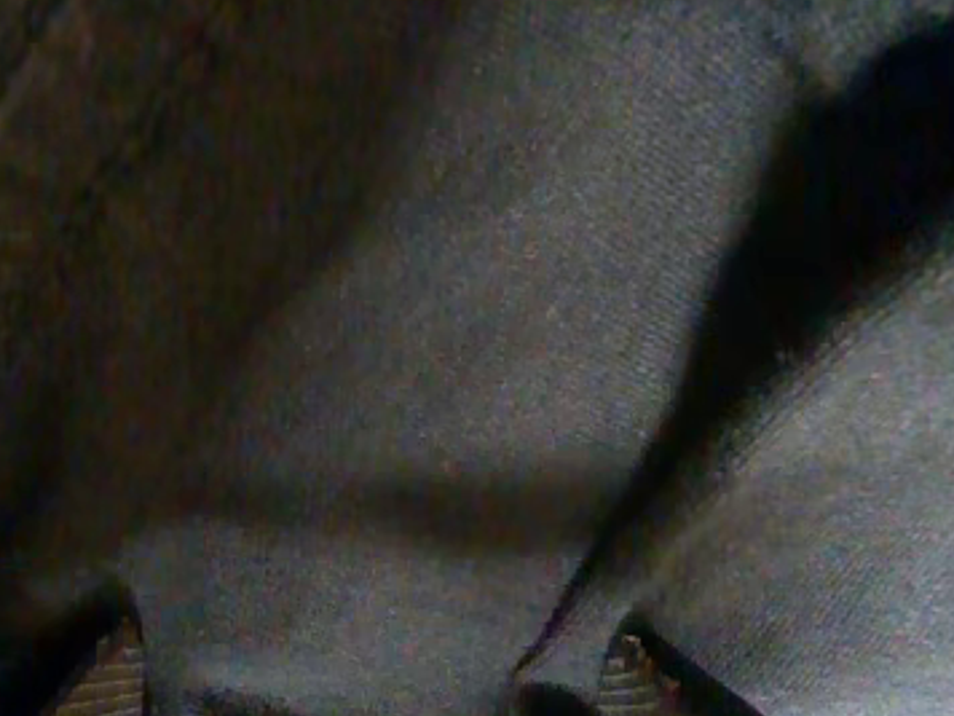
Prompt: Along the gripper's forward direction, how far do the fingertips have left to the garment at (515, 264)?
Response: 0.6 centimetres.

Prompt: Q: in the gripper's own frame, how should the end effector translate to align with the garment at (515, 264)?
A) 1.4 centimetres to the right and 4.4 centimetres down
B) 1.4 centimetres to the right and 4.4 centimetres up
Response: B

